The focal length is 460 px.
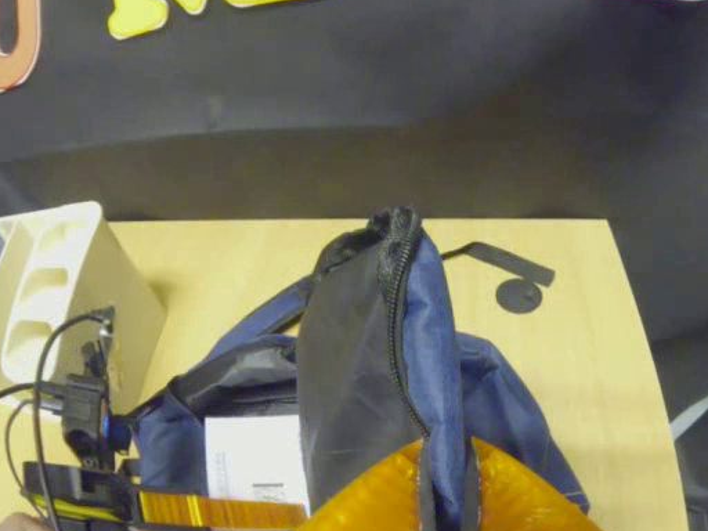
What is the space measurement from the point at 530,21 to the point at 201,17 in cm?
39.0

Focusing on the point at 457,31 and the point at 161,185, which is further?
the point at 161,185

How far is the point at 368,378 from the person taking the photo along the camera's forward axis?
0.150 meters

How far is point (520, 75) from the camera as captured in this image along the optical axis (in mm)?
425

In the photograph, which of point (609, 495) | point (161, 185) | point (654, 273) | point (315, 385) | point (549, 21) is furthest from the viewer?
point (161, 185)

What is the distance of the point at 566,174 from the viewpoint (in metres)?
0.527

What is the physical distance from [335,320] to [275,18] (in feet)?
1.481

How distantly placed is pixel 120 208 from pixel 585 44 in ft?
2.590

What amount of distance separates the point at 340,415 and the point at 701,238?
0.604m

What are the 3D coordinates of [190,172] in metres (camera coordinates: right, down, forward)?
(-0.254, -0.160, 0.653)

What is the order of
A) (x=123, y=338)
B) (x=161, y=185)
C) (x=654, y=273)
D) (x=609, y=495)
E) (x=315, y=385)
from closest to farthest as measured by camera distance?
(x=315, y=385)
(x=609, y=495)
(x=123, y=338)
(x=654, y=273)
(x=161, y=185)

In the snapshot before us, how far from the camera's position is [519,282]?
0.528 meters

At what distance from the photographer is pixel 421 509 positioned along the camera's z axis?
9.2 cm

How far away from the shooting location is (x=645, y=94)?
396 millimetres

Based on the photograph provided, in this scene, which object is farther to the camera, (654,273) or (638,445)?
(654,273)

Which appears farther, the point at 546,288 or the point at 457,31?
the point at 546,288

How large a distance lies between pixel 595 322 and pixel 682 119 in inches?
11.65

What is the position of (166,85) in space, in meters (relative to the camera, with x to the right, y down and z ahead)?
(-0.272, -0.281, 0.555)

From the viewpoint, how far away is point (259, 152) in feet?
1.945

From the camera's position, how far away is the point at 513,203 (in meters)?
0.591

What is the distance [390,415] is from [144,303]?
1.656 feet

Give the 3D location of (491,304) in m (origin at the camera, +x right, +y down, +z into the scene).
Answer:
(0.160, 0.051, 0.512)

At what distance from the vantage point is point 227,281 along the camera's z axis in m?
0.627
